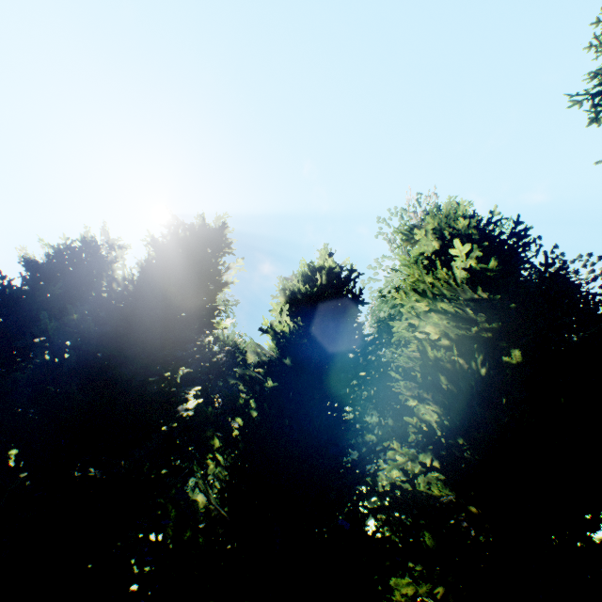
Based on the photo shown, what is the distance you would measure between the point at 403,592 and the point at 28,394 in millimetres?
9229

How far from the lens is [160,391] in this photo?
7.36 meters

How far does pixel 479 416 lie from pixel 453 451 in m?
1.01

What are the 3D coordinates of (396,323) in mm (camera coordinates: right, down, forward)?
(3226, 747, 10172)

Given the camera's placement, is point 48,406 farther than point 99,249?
No

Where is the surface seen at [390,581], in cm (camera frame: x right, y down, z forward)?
(199, 622, 666)

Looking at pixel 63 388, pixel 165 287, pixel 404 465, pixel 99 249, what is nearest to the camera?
pixel 63 388

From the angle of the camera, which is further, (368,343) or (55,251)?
(55,251)

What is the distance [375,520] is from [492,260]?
22.7 ft

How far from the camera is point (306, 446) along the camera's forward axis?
18.5 feet

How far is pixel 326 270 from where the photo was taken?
9.79 m

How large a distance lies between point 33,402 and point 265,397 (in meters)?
5.02

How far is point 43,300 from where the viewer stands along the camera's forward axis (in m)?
9.51

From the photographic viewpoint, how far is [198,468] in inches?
252

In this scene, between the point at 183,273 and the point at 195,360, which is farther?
the point at 183,273

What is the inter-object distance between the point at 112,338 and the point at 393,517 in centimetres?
775

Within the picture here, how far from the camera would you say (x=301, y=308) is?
9023 mm

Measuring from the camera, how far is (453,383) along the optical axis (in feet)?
25.7

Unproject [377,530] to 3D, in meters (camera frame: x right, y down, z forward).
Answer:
(1.41, 4.22, 5.53)

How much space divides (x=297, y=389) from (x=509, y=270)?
7.25 meters

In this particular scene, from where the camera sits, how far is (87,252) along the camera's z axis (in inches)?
433

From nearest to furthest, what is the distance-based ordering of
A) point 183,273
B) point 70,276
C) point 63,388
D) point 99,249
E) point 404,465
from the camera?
point 63,388, point 404,465, point 183,273, point 70,276, point 99,249

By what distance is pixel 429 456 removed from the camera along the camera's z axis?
696cm
